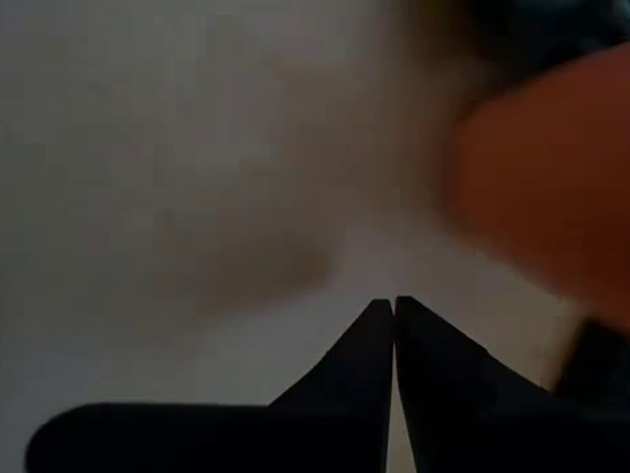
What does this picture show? It shows a dark, blurry close-up of a pale surface with a black gripper at the bottom and an orange-red object at the right.
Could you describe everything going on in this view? The picture is dim and very blurry, with a pale greyish-brown surface filling much of it. A rounded orange-red shape comes in from the right, with dark shapes above and below it. Black gripper fingers with pointed tips reach up from the bottom edge.
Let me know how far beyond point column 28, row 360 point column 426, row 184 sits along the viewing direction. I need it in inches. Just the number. 1.4
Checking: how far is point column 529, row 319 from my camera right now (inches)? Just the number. 6.5
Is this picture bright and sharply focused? No, it is dim and mostly blurry.
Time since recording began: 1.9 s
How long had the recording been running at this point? 1.9 seconds
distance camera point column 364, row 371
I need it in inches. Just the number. 2.6
